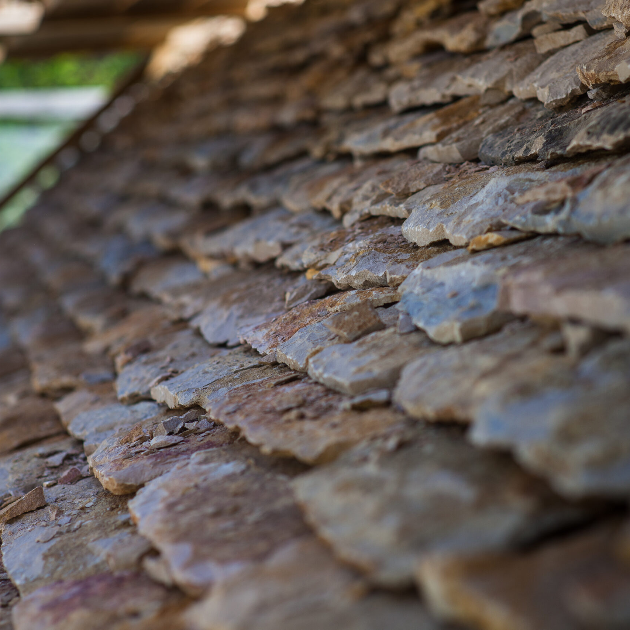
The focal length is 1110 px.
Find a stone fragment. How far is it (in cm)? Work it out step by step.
Pixel: (423, 507)
Edge pixels: (301, 504), (581, 507)
Span in the image = √((581 - 301)² + (507 - 504)²) = 280 px
Physical span ≈ 18.0 cm
Depth = focal length × physical span / span in the image = 1110 × 18.0 / 280 = 71.4 cm
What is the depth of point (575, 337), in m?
0.746
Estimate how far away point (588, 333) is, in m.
0.740
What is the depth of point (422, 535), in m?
0.688
